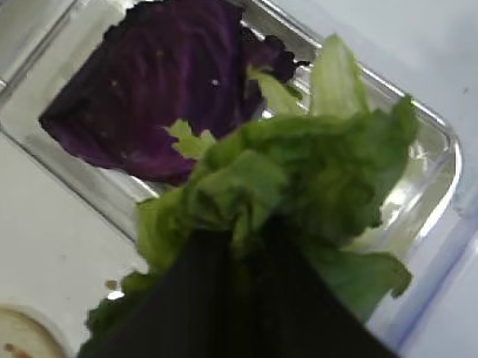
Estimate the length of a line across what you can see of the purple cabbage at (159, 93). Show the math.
Actual size ≈ 11.8 cm
Edge pixels: (90, 163), (242, 11)
Apparent size = √((242 - 90)² + (163 - 11)²) = 215 px
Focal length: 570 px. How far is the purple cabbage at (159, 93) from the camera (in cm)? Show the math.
Distance from the camera = focal length · actual size / apparent size = 570 · 11.8 / 215 = 31.3 cm
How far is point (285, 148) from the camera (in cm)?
11.0
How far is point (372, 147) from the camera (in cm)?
11.1
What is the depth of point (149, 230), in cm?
10.9
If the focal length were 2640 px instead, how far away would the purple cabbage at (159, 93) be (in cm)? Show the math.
Distance from the camera = focal length · actual size / apparent size = 2640 · 11.8 / 215 = 144.9 cm
